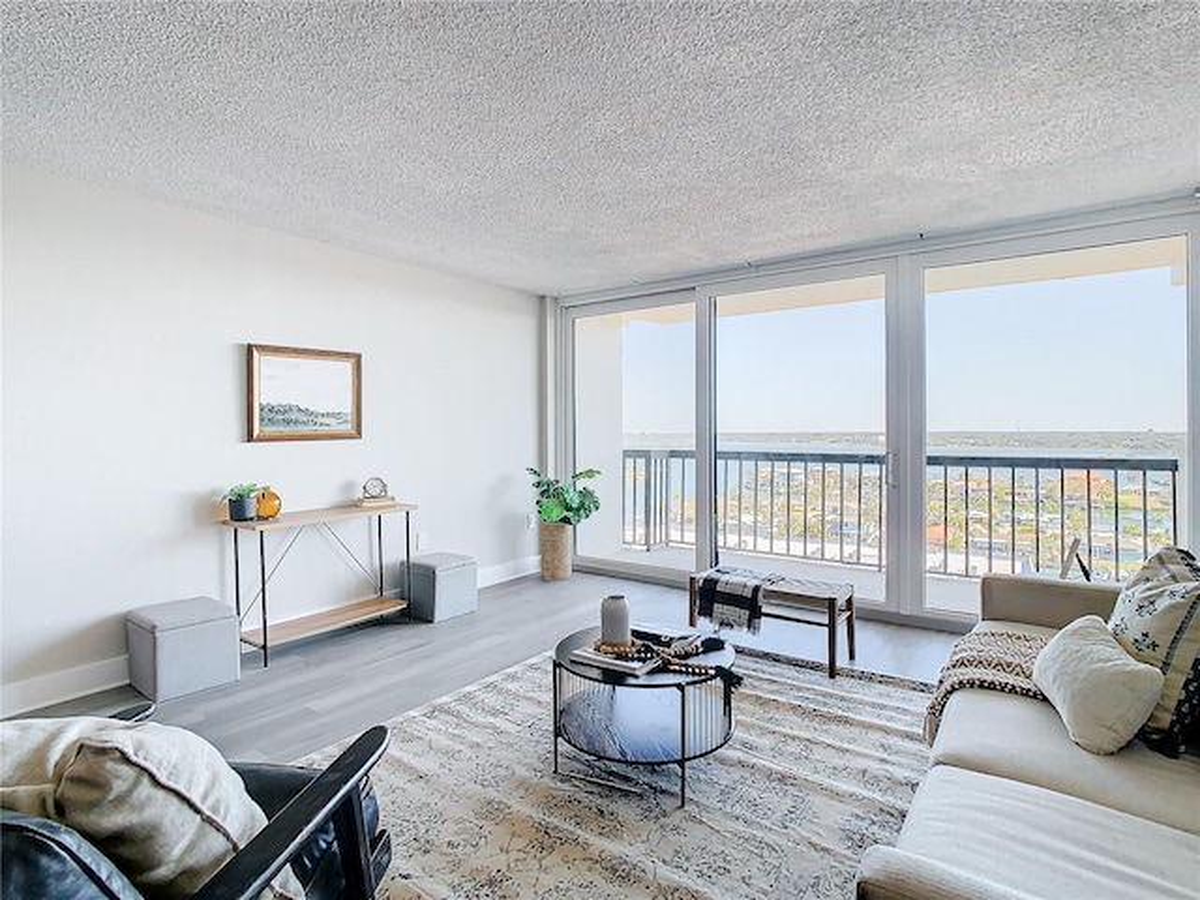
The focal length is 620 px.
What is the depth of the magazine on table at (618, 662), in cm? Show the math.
Endpoints: (568, 655), (655, 668)
Physical size ≈ 30.4 cm
Size in the image = √((655 - 568)² + (668 - 655)²) = 88 px
Distance = focal length · physical size / size in the image = 620 · 30.4 / 88 = 214.2 cm
